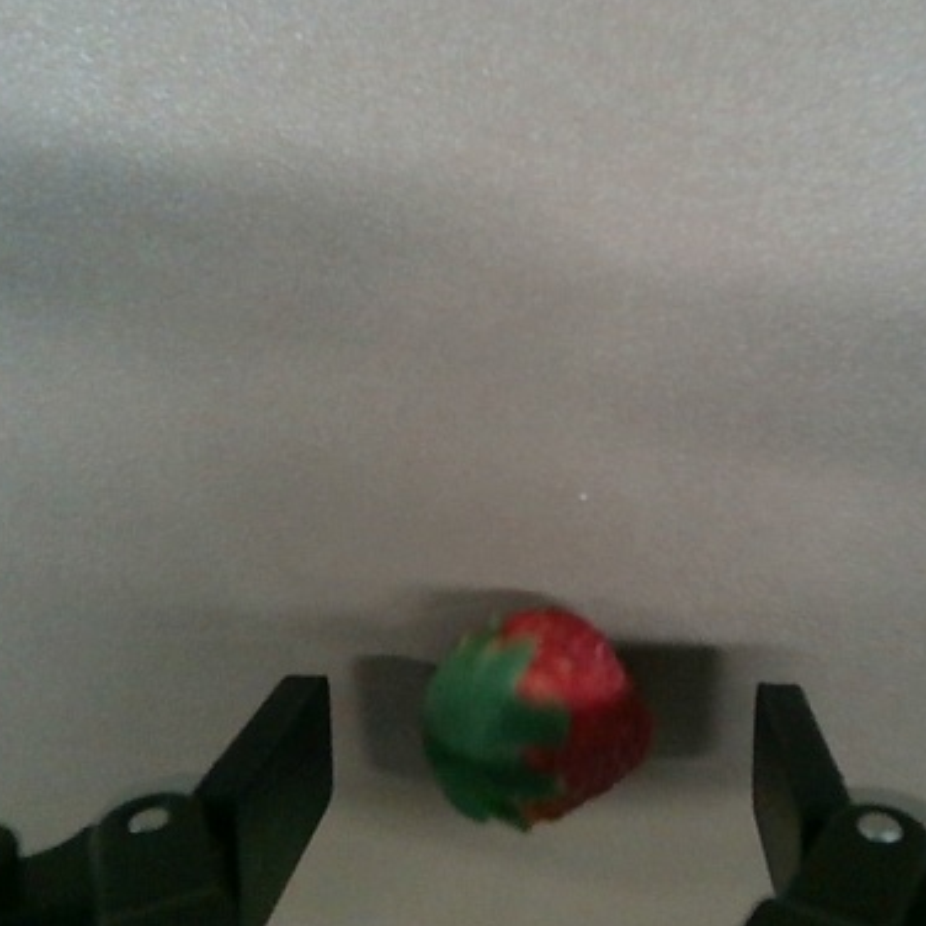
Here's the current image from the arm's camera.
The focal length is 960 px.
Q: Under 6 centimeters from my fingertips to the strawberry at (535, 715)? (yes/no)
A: yes
